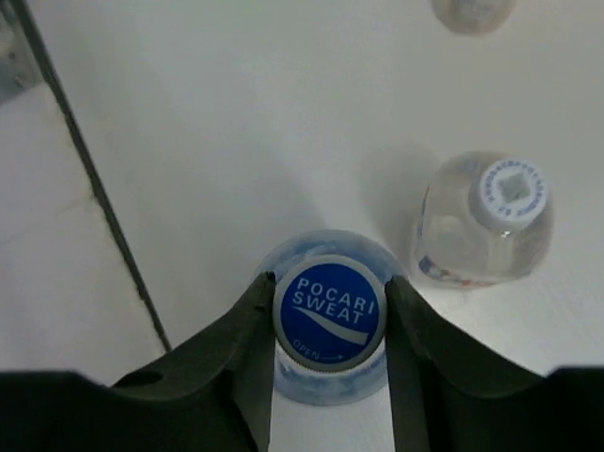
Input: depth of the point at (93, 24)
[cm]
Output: approx. 48.3 centimeters
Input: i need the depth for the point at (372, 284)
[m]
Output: approx. 0.126 meters
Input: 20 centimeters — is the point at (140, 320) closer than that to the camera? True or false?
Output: false
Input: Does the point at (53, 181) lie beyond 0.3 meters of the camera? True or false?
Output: true
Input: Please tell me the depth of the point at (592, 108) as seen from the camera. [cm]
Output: approx. 38.7 centimeters
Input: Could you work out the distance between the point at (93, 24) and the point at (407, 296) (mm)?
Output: approx. 477 millimeters
